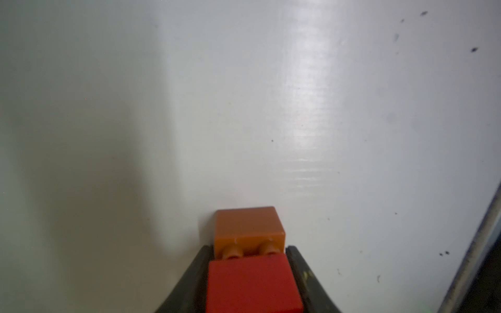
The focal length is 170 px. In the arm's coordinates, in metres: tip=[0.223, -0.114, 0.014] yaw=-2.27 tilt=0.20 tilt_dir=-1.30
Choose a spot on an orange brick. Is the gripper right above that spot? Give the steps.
Orange brick: pixel (248, 227)
Spot straight below the gripper: (248, 246)
Error right in the picture ~ -0.002 m
Error up in the picture ~ 0.024 m
Picture right, in the arm's axes = (cos(yaw), sin(yaw)) = (cos(-2.27), sin(-2.27)) = (-0.644, -0.765)
Picture up, in the arm's axes = (-sin(yaw), cos(yaw)) = (0.765, -0.644)
Move = error right * picture right + error up * picture up = -0.002 * (-0.644, -0.765) + 0.024 * (0.765, -0.644) = (0.020, -0.014) m
Goal = tip + move = (0.223, -0.114) + (0.020, -0.014) = (0.243, -0.128) m
Length of the move = sqrt(0.020**2 + (-0.014)**2) = 0.024 m
Lined up (within 0.02 m)? 0.024 >= 0.02, so no
